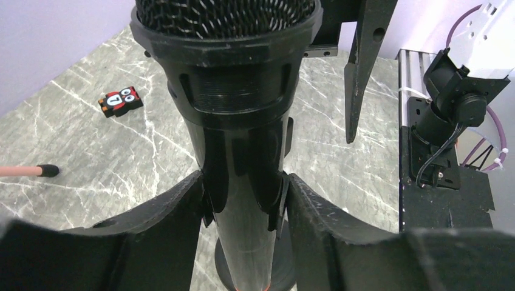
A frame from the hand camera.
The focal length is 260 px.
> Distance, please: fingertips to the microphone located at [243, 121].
0.072 m.
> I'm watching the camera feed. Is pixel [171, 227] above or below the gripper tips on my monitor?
Below.
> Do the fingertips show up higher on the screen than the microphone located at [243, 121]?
No.
